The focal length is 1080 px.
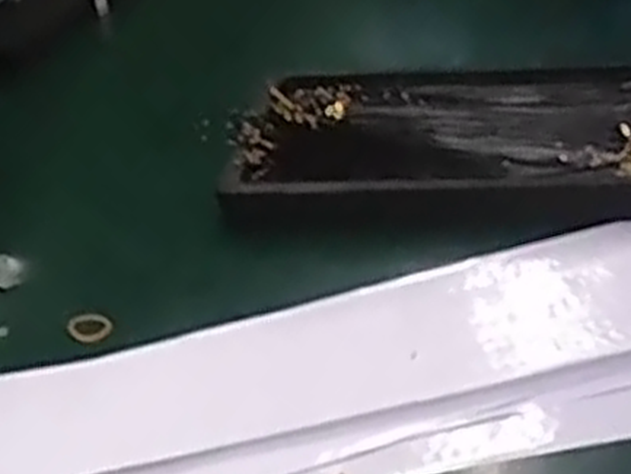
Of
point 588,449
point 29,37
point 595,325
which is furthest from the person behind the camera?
point 29,37

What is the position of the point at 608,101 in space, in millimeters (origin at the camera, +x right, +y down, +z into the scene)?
(164, -76, 597)

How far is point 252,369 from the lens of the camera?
0.45 m

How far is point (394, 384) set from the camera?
42.5 cm

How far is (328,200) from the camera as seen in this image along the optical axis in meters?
0.53

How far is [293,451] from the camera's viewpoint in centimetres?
39.8

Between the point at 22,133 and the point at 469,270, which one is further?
the point at 22,133

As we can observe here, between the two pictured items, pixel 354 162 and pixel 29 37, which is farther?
pixel 29 37

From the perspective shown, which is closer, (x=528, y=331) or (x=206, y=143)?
(x=528, y=331)

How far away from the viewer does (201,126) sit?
0.60 m

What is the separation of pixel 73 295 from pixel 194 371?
0.09m

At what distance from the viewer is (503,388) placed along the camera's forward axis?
0.41 metres

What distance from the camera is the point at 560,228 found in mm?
511

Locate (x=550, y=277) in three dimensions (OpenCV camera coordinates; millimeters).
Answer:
(101, 18, 462)

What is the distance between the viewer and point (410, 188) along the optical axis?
526 mm

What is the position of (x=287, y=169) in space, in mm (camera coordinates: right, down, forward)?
(-14, -34, 554)

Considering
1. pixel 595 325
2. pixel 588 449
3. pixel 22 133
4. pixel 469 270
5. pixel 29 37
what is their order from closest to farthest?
pixel 588 449 → pixel 595 325 → pixel 469 270 → pixel 22 133 → pixel 29 37

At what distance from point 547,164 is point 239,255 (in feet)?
0.52

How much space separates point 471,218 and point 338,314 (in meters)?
0.09

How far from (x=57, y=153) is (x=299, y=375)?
0.27 metres

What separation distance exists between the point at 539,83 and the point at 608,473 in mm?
303

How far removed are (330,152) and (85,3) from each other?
0.36 m

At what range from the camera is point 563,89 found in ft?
2.03
